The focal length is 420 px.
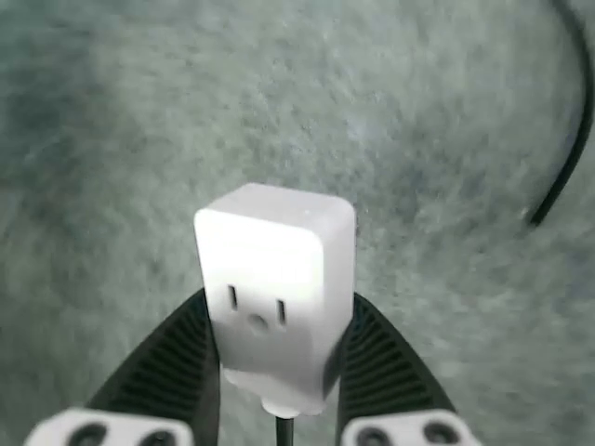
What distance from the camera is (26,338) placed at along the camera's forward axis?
0.705ft

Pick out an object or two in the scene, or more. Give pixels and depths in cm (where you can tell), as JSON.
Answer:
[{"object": "white outlet socket block", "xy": [275, 260], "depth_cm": 9.3}, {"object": "black cable", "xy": [583, 139]}]

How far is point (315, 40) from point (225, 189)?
0.258 feet

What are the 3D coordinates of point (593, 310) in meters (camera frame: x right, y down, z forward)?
(0.147, 0.046, 0.207)

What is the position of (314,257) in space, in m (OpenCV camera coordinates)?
(0.005, 0.008, 0.089)

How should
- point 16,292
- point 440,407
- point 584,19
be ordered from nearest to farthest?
point 440,407, point 584,19, point 16,292

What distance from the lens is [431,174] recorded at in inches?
7.75

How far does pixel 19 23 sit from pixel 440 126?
0.636 ft

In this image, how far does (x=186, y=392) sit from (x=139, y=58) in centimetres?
15.6

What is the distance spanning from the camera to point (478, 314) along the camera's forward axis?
0.684 feet

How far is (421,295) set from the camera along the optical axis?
0.208m

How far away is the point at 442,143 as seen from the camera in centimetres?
19.4

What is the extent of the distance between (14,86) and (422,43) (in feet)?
0.608

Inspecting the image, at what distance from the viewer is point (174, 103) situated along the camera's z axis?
193mm

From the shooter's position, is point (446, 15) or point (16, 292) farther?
point (16, 292)

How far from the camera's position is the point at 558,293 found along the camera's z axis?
20.5 cm

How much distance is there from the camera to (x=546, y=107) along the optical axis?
190mm

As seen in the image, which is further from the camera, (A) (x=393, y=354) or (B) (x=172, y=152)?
(B) (x=172, y=152)
